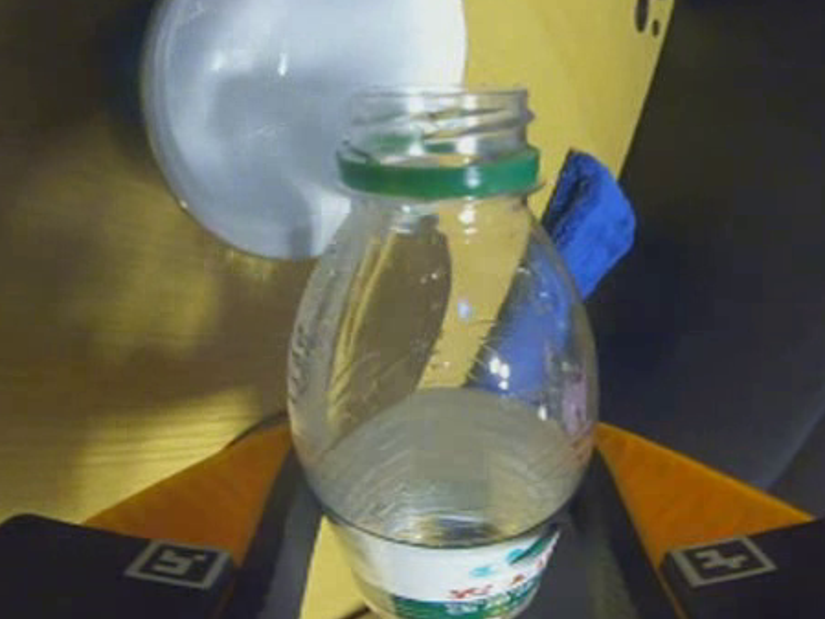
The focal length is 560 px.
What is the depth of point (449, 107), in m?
0.091
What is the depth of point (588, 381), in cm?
11.1
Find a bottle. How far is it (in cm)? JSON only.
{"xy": [443, 340], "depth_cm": 9.7}
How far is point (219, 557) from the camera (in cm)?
7.3
